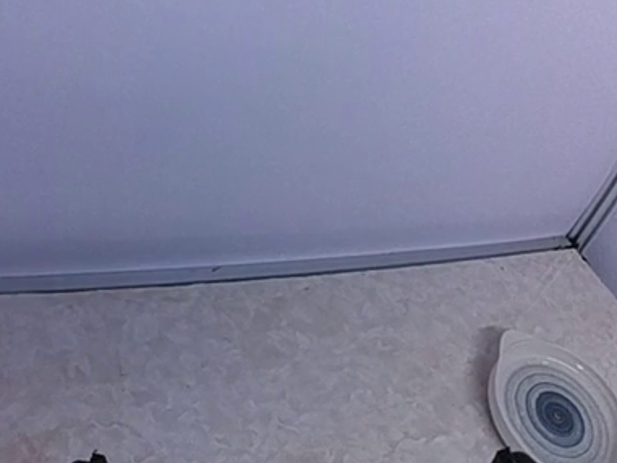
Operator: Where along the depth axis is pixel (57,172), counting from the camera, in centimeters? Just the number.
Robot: 45.9
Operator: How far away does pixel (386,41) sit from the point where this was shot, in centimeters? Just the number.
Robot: 50.2
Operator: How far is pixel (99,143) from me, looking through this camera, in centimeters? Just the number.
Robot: 45.6
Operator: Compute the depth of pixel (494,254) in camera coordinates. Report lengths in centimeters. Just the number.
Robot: 78.3
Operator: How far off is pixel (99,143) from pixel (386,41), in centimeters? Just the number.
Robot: 27.1
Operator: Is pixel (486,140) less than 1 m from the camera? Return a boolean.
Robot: True
